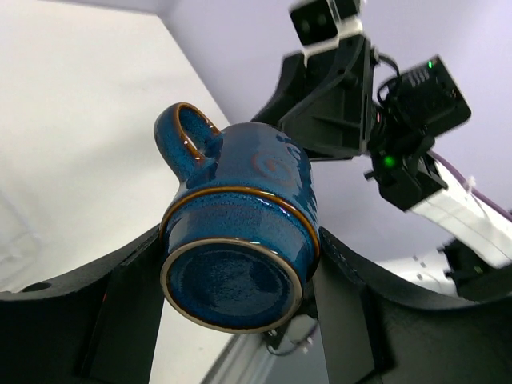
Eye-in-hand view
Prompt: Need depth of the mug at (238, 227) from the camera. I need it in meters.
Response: 0.101 m

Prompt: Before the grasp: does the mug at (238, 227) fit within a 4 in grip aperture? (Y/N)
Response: Y

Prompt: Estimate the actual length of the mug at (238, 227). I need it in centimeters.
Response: 9.4 cm

